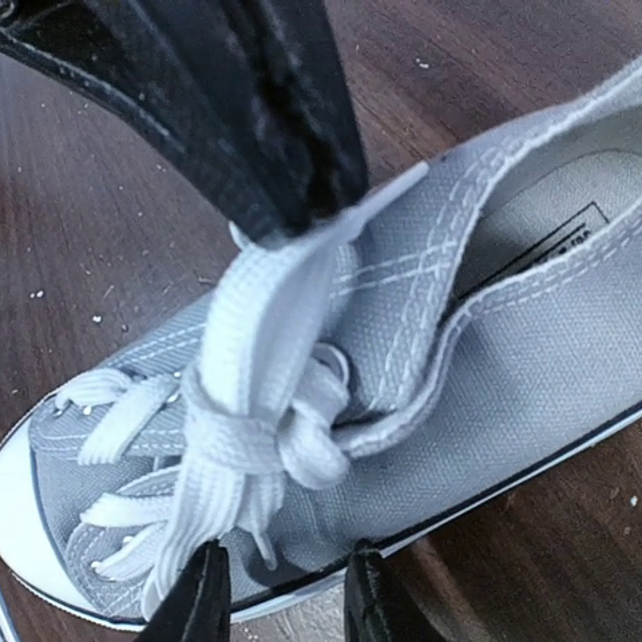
I'm aiming for the shoe: left or right from here?
right
Should the arm shift up or down, in the image from its camera, to be aimed at the shoe?
up
